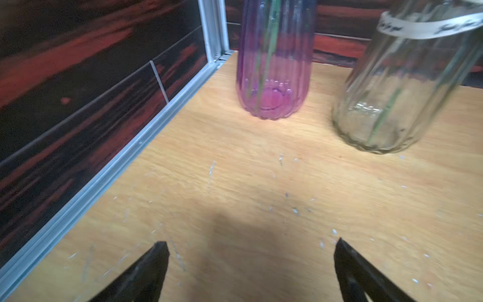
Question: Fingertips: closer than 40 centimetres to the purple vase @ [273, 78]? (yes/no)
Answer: Yes

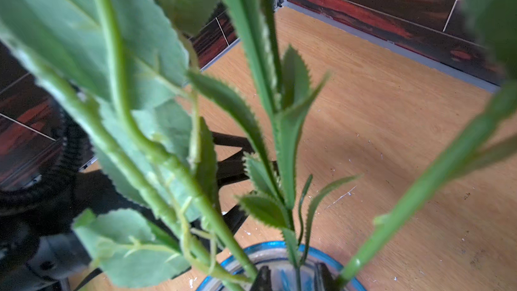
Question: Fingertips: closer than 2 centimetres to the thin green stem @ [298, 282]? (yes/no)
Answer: No

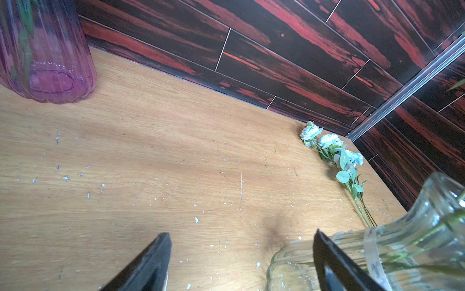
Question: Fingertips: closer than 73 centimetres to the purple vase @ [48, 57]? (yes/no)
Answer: Yes

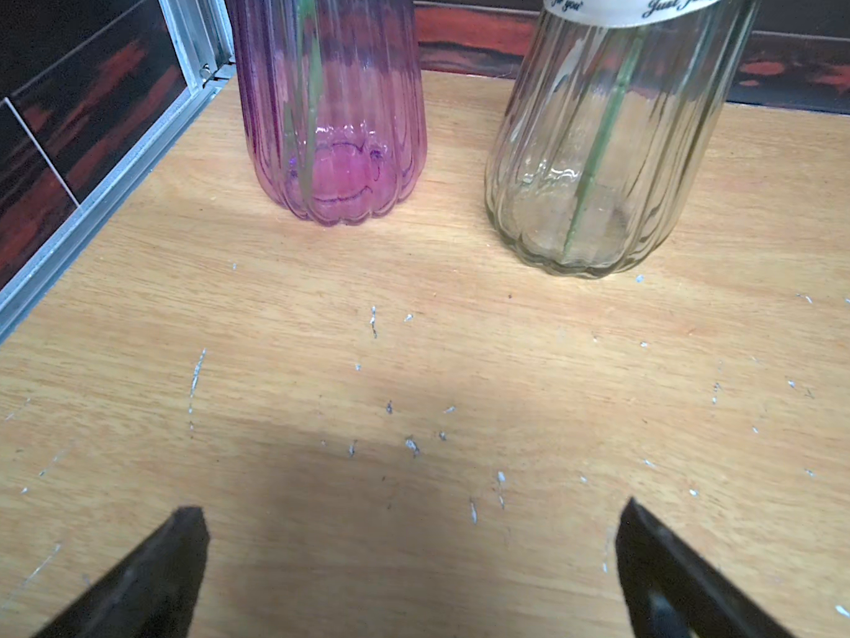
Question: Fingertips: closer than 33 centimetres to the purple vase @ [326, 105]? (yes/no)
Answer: Yes

